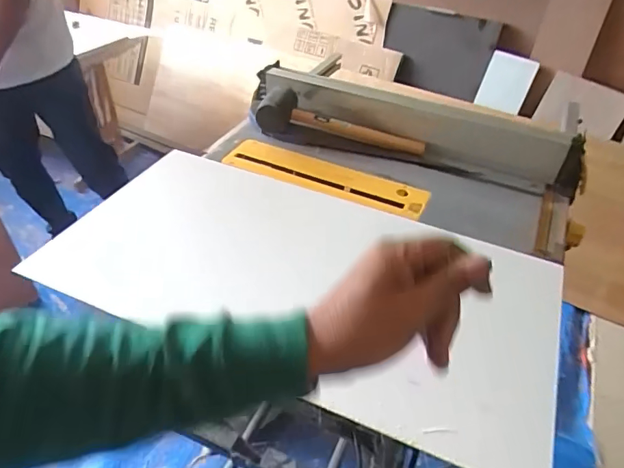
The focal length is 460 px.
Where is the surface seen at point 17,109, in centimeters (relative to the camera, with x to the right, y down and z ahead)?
(-84.6, -35.9, 132.6)

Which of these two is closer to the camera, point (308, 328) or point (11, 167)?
point (308, 328)

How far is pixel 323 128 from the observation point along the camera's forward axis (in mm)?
875

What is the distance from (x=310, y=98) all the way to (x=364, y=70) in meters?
1.165

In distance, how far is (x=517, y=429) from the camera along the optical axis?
453 mm

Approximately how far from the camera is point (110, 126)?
7.886 ft

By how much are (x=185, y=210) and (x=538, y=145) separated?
1.983ft

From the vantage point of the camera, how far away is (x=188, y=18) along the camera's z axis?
7.561 ft

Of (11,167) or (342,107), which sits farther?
(11,167)

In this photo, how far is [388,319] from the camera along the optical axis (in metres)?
0.284

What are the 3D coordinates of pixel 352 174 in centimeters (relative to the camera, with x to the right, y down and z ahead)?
(7.1, -10.5, 81.7)

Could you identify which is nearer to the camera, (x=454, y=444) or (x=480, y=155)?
(x=454, y=444)

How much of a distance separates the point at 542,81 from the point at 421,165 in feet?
4.395

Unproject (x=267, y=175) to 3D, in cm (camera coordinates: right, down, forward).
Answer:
(-7.5, -9.8, 77.2)

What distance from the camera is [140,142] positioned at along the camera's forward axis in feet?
7.924

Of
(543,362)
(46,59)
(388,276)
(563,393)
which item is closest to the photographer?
(388,276)

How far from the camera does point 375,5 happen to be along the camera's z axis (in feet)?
6.107

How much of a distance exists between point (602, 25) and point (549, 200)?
4.383ft

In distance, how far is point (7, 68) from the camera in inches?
46.80

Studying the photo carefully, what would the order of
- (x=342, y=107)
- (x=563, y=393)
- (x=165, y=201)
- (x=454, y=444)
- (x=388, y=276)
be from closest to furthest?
(x=388, y=276) < (x=454, y=444) < (x=165, y=201) < (x=342, y=107) < (x=563, y=393)

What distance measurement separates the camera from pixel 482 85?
6.417 ft

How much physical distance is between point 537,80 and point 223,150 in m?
1.533

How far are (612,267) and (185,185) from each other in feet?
5.166
